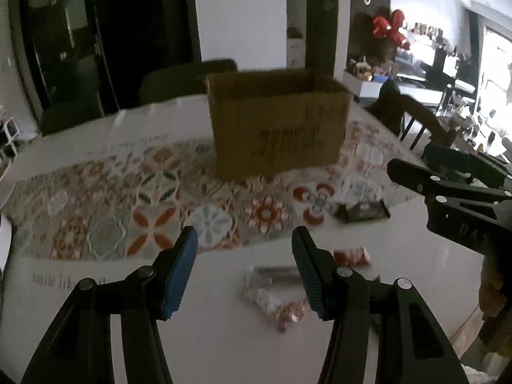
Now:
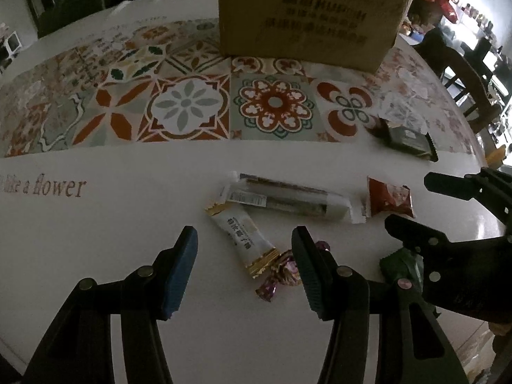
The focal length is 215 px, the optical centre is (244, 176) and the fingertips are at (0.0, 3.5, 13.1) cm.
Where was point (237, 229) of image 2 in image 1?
[259, 297]
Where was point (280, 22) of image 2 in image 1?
[260, 152]
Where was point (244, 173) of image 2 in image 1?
[256, 266]
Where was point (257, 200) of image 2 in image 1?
[267, 280]
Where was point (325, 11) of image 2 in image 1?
[290, 135]
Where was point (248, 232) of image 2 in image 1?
[266, 297]
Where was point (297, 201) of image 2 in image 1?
[292, 276]
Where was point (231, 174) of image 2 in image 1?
[249, 268]
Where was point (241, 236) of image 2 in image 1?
[261, 301]
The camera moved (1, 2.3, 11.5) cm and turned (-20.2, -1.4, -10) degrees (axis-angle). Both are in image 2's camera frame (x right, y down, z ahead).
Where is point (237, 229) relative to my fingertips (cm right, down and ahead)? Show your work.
In image 1: (259, 297)
Lens distortion: too large to triangulate
Depth ~ 13.9 cm
Right of the camera = (x - centre x) * depth / focal length = (237 - 244) * 13.9 / 215 = -0.5 cm
Down from the camera = (y - centre y) * depth / focal length = (229 - 176) * 13.9 / 215 = 3.4 cm
Offset = (right, down, depth) - fingertips = (-0.5, 3.4, 13.9) - (0.0, 3.5, 13.1) = (-0.5, -0.1, 0.8) cm
Would closing now pinch that exact spot? maybe
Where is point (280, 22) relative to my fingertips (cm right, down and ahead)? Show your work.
In image 1: (260, 152)
Lens distortion: too large to triangulate
Depth ~ 19.2 cm
Right of the camera ~ 4.0 cm
Down from the camera ~ -17.2 cm
Offset = (right, down, depth) - fingertips = (4.0, -17.2, 19.2) - (0.0, 3.5, 13.1) = (4.0, -20.7, 6.1) cm
Would closing now pinch that exact spot? no
